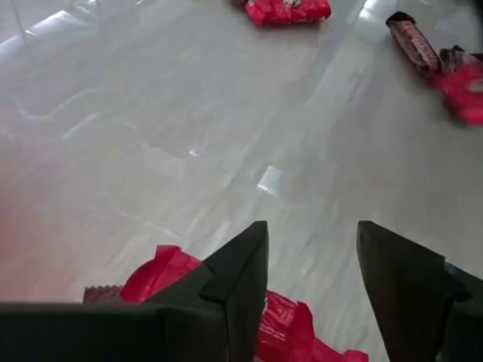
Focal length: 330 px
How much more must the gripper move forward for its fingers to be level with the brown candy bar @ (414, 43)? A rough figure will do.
Approx. 25 cm.
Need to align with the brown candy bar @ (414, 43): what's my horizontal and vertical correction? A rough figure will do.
Right 12 cm, up 8 cm.
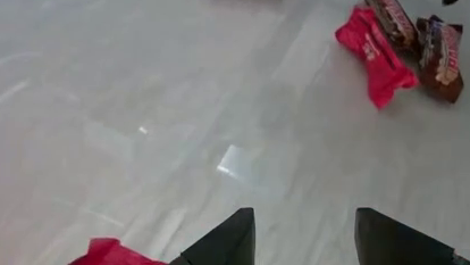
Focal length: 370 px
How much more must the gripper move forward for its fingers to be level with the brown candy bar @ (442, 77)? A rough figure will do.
Approx. 20 cm.
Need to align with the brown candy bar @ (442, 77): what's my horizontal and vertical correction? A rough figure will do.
Right 12 cm, up 2 cm.
